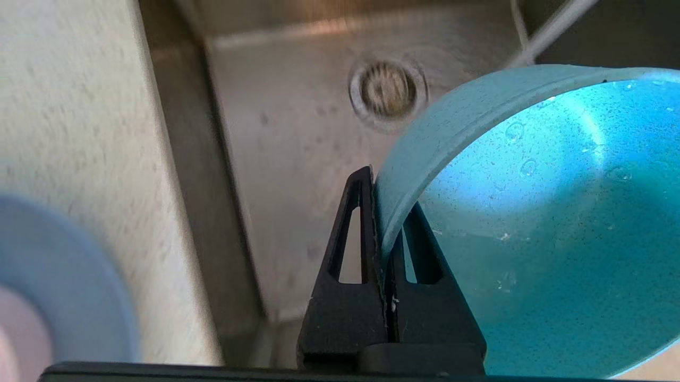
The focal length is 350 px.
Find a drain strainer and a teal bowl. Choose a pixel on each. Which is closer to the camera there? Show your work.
Drain strainer: at (388, 88), depth ≈ 48.1 cm
Teal bowl: at (544, 189), depth ≈ 14.9 cm
Compare the depths: 14.9 < 48.1
Closer: teal bowl
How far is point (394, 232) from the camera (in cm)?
9.1
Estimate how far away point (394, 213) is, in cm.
9.0
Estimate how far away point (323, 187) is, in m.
0.45
